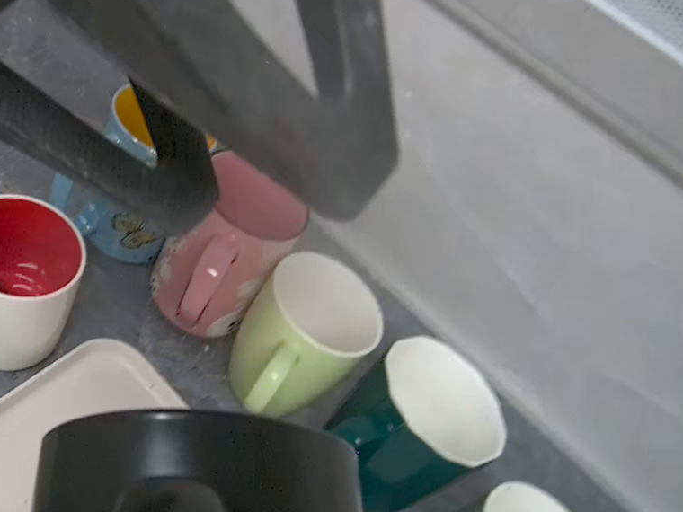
- Report the depth value at the point at 395,506.
- 43.1 cm
- What's the range from the camera to the point at 74,264?
- 36.9 cm
- Compute the depth of the point at 437,75 in camera coordinates.
- 60.0 cm
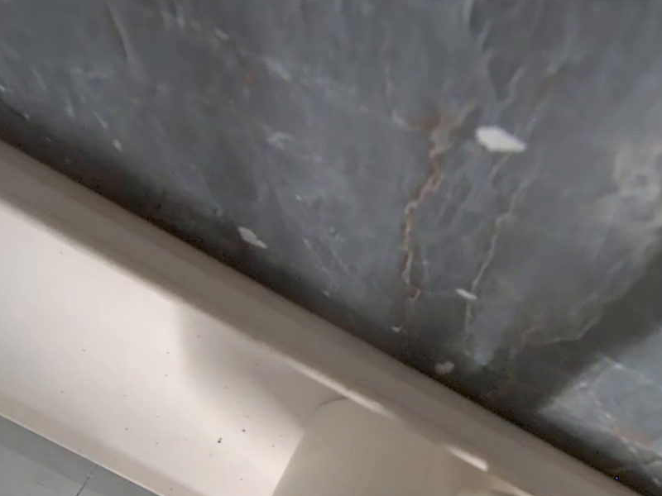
- Report the depth value at the point at 184,268.
- 11.7 cm
- What's the range from the camera to the point at 450,244?
- 9.0 cm
- Compute the depth of the point at 495,453 in camera coordinates.
- 10.6 cm
